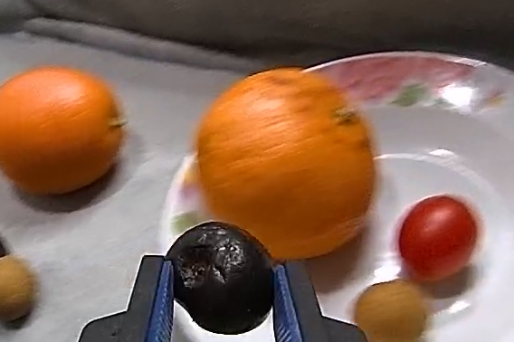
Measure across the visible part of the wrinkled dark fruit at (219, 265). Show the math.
Real span ≈ 2.6 cm
Opposite edges: (211, 222), (234, 335)
Apparent span = √((234 - 211)² + (335 - 222)²) = 115 px
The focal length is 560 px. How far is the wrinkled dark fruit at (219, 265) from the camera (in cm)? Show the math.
Depth = focal length × real span / apparent span = 560 × 2.6 / 115 = 12.7 cm
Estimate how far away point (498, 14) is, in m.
0.23
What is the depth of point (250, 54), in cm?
33.5
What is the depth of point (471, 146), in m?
0.23
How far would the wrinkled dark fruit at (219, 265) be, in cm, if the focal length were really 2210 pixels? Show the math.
Depth = focal length × real span / apparent span = 2210 × 2.6 / 115 = 50.0 cm
